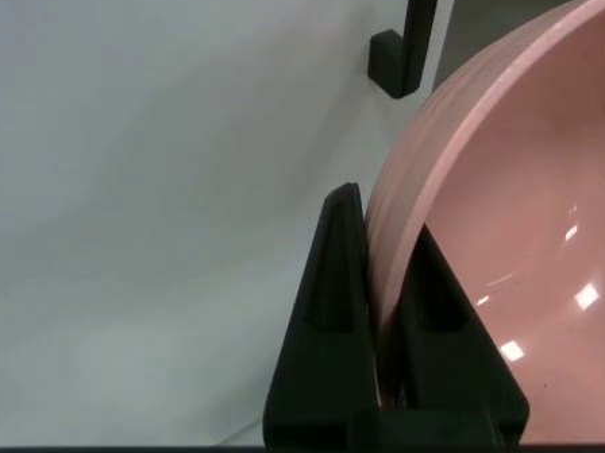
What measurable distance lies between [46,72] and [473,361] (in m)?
0.120

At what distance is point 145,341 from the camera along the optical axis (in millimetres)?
242

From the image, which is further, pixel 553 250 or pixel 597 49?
pixel 553 250

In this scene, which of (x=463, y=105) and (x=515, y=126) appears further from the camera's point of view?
(x=515, y=126)

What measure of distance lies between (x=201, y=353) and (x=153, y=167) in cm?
16.6

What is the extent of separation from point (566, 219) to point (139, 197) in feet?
0.512

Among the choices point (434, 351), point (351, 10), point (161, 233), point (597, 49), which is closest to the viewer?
point (434, 351)

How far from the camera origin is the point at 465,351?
7.2 centimetres

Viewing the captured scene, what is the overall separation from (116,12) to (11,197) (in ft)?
0.213

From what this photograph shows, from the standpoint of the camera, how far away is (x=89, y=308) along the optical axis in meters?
0.197

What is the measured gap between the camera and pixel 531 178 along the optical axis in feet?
0.486

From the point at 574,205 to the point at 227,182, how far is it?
5.22 inches

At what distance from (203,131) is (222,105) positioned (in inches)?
0.45

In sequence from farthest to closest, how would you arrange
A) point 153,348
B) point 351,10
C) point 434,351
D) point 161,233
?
point 153,348
point 161,233
point 351,10
point 434,351

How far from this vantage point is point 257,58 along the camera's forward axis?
0.471ft

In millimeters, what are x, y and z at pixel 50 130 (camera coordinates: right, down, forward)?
(-69, -27, 128)

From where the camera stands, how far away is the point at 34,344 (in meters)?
0.197

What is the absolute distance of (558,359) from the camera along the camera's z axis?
0.161m

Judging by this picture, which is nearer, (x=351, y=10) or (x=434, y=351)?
(x=434, y=351)

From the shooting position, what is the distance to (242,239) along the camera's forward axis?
8.49 inches

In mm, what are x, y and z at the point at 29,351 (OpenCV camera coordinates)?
(-116, 53, 199)

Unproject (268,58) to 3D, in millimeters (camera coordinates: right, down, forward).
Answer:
(-11, -54, 145)

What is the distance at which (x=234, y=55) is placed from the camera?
0.139 meters
